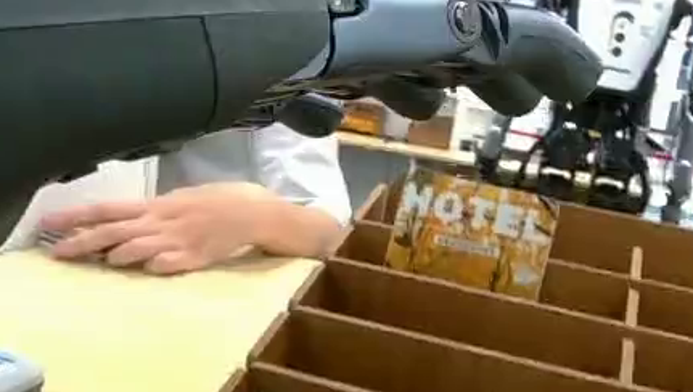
What's the camera's distance to the point at (x=446, y=254) (cm)? Digits only. Answer: 23.2
Give a pixel on a HOTEL card, and its distance along the optical axis in cm. Answer: (x=468, y=235), 23.1 centimetres
